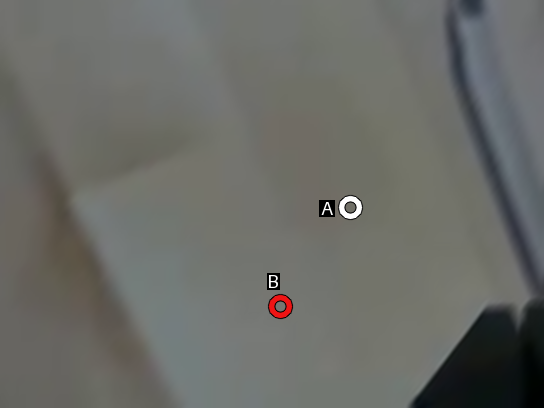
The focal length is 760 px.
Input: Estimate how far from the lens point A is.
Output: 19.4 centimetres
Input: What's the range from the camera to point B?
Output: 19.8 centimetres
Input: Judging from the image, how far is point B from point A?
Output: 3.1 centimetres
